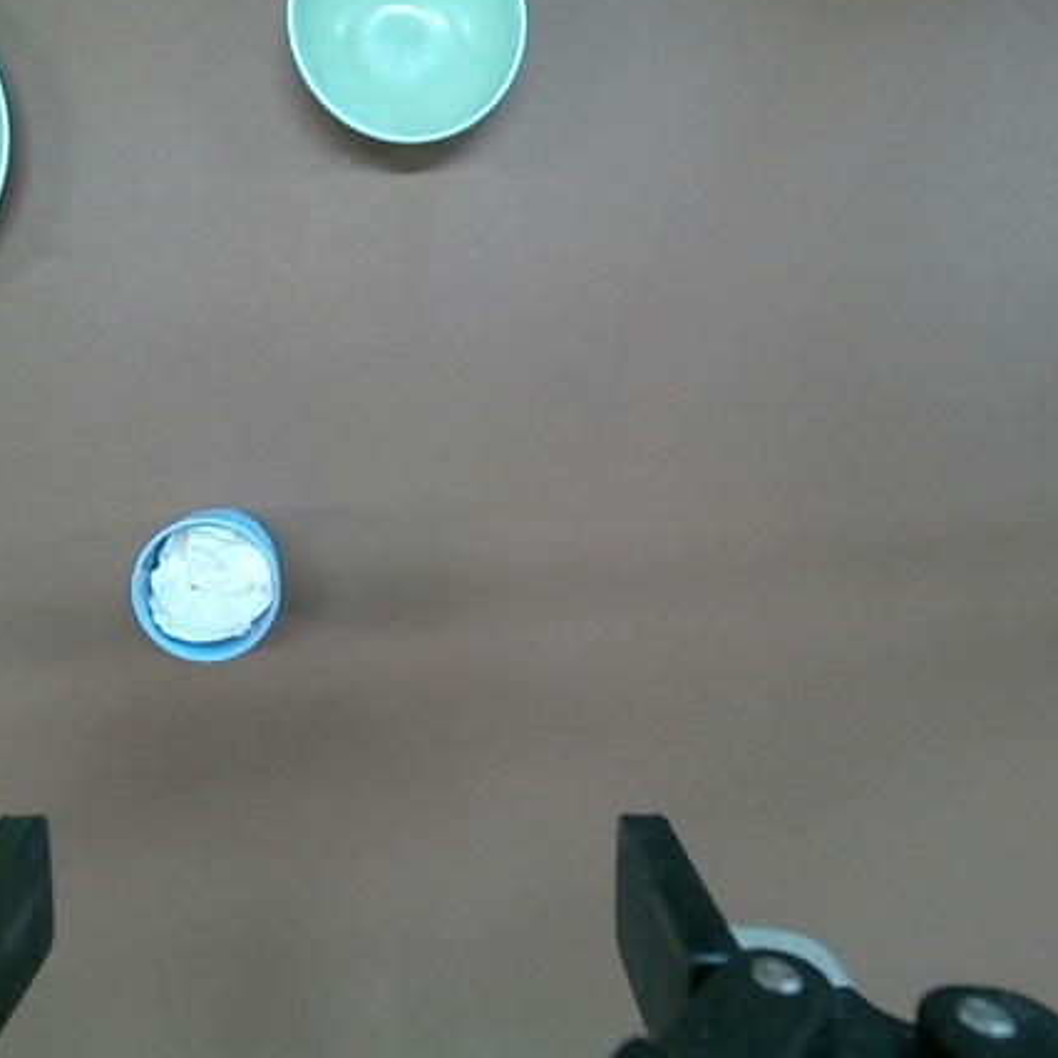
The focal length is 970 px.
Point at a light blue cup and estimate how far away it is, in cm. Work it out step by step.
Position in the image: (403, 13)
Endpoints: (289, 18), (525, 18)
Apparent size = 525 - 289 = 236 px
Real size ≈ 13.5 cm
Distance = focal length · real size / apparent size = 970 · 13.5 / 236 = 55.5 cm
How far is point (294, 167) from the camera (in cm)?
59.3
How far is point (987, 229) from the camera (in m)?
0.636
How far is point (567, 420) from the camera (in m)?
0.627
